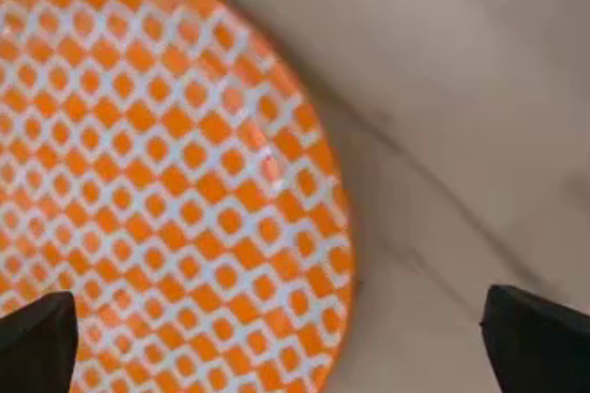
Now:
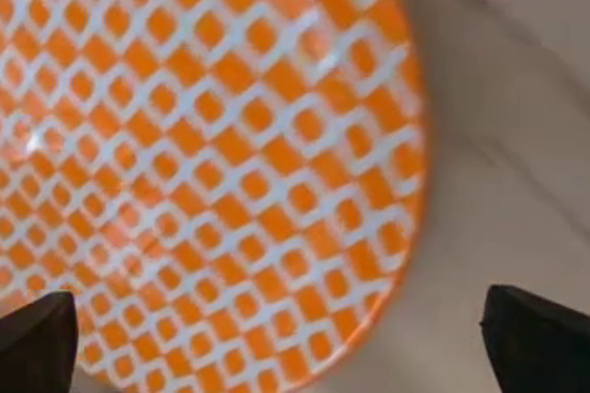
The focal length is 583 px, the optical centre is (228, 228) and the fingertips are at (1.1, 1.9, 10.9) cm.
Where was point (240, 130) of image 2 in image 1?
[215, 232]
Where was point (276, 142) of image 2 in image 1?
[243, 242]
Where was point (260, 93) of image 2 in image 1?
[231, 204]
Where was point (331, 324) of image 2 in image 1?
out of view
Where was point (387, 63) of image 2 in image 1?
[323, 186]
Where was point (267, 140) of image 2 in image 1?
[236, 241]
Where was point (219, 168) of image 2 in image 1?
[197, 262]
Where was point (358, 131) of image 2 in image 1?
[305, 236]
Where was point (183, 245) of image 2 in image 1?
[166, 326]
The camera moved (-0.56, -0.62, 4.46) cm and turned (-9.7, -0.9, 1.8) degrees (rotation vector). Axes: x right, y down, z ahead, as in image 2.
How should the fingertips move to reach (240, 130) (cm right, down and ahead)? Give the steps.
Same point in image 1: (215, 232)
Lens distortion: small
Without the rotation = (215, 232) rotated by (9.7, 0.9, -1.8) degrees = (223, 133)
Shift in x = 223 - 240 = -17 px
Pixels from centre = 223 - 228 = -5 px
Depth = (focal length × move right - pixels from centre × move ahead) / shift = (583 × (-0.56) - (-5) × 4.46) / (-17) = (-326.48 - (-22.3)) / (-17) = -304.18 / (-17) = 17.9 cm
Right of the camera = (x - centre x) × depth / focal length = (240 - 228) × 17.9 / 583 = 0.4 cm
Down from the camera = (y - centre y) × depth / focal length = (130 - 228) × 17.9 / 583 = -3.0 cm
From the fingertips = (right, down, depth) - fingertips = (0.4, -3.0, 17.9) - (1.1, 1.9, 10.9) = (-0.7, -4.9, 7.0) cm
Would closing now pinch that exact spot? no
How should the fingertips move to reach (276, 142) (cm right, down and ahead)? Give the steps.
Same point in image 1: (243, 242)
Lens distortion: small
Without the rotation = (243, 242) rotated by (9.7, 0.9, -1.8) degrees = (251, 142)
Shift in x = 251 - 276 = -25 px
Pixels from centre = 251 - 228 = 23 px
Depth = (focal length × move right - pixels from centre × move ahead) / shift = (583 × (-0.56) - 23 × 4.46) / (-25) = (-326.48 - 102.58) / (-25) = -429.06 / (-25) = 17.2 cm
Right of the camera = (x - centre x) × depth / focal length = (276 - 228) × 17.2 / 583 = 1.4 cm
Down from the camera = (y - centre y) × depth / focal length = (142 - 228) × 17.2 / 583 = -2.5 cm
From the fingertips = (right, down, depth) - fingertips = (1.4, -2.5, 17.2) - (1.1, 1.9, 10.9) = (0.3, -4.4, 6.3) cm
Would closing now pinch that exact spot? no
